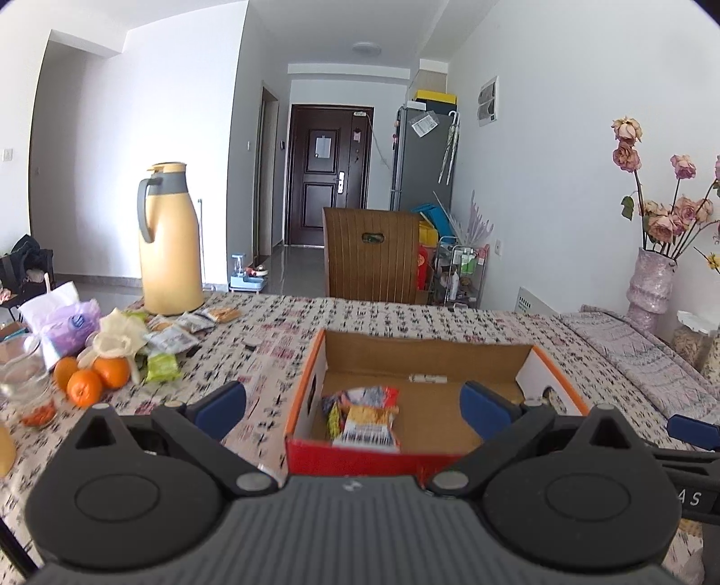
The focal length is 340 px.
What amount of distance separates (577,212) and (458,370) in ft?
3.605

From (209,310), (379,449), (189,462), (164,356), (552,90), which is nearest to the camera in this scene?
(189,462)

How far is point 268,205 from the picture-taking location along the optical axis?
3865 millimetres

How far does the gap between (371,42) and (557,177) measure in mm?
2978

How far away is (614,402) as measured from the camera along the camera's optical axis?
41.8 cm

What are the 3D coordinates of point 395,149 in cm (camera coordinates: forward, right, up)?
(298.2, 39.4, 145.3)

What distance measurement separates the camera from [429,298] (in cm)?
216.7

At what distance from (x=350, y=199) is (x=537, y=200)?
3.483 metres

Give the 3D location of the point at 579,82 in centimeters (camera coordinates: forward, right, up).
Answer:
(94.7, 94.9, 92.0)

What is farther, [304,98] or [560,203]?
[304,98]

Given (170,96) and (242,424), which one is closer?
(242,424)

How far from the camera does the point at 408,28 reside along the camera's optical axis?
2495 millimetres

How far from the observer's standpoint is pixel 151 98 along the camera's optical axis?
2.189 metres

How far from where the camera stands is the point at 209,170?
2.466m

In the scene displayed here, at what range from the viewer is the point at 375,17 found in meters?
2.319

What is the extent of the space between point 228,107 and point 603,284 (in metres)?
2.785

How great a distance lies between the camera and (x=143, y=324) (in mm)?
474

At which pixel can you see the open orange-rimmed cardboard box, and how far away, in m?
(422, 355), 0.474 m
